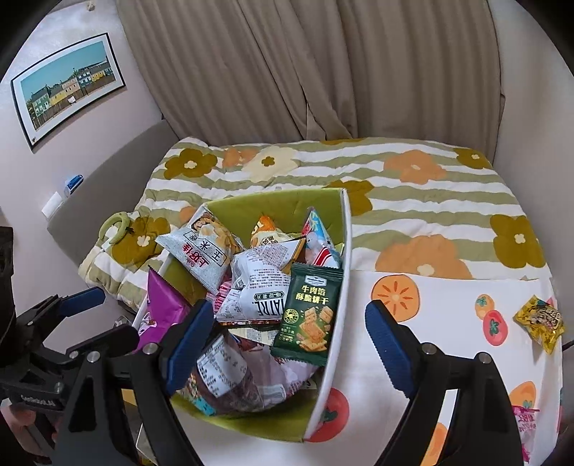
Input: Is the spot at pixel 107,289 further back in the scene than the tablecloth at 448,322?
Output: Yes
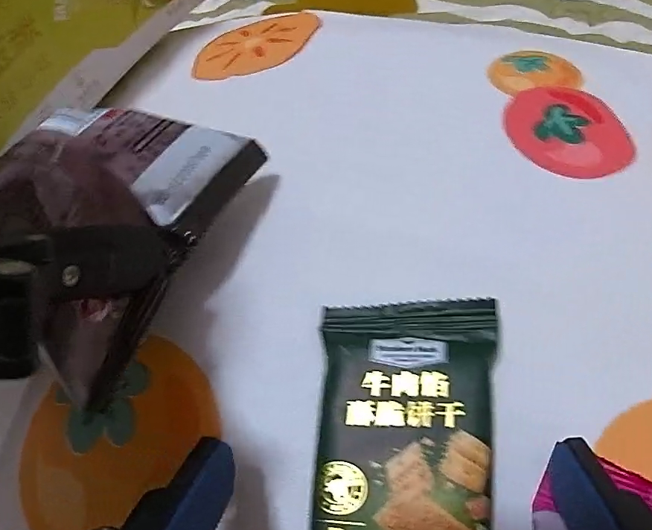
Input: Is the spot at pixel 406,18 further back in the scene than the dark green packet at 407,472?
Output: Yes
